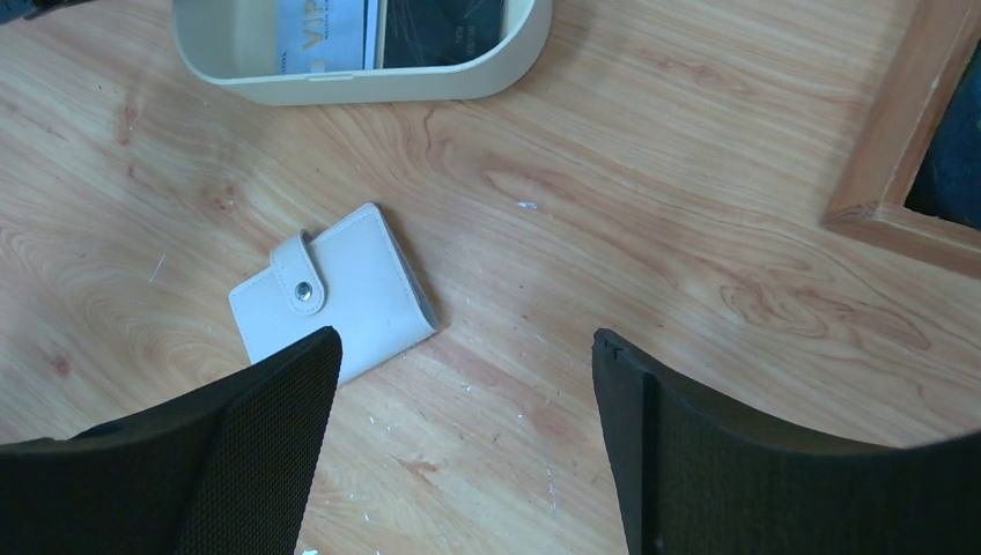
So is the white credit card at column 322, row 23 left of the fingers, or right of them?
left
How far do I shift left or right to line up with the brown wooden compartment box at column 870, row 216?
right 13.8 cm
Which way is the card holder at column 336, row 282 from the gripper, left or right?
left
The white credit card at column 322, row 23 — how far ahead of the fingertips along the approach axis?
19.3 cm
What is the forward (approach-axis) distance from the jaw tips to the brown wooden compartment box?
4.4 cm
Report the depth value at the card holder.
25.7 cm
